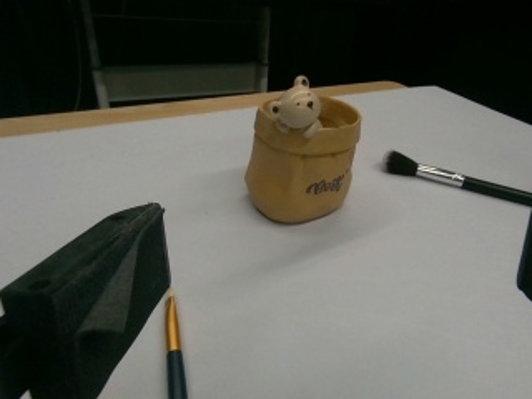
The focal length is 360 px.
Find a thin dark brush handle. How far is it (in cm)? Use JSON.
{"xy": [489, 188], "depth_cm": 34.6}
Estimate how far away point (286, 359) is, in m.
0.183
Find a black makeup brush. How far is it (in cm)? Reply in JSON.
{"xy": [401, 165], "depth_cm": 35.6}
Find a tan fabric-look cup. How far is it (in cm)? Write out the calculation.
Location: (298, 170)
Opposite edges: (253, 150), (349, 168)
Apparent span = sqrt((349 - 253)^2 + (168 - 150)^2) = 98 px
Actual span: about 7.3 cm
Depth = focal length * actual span / apparent span = 360 * 7.3 / 98 = 26.8 cm
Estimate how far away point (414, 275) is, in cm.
24.7
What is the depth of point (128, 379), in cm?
16.5
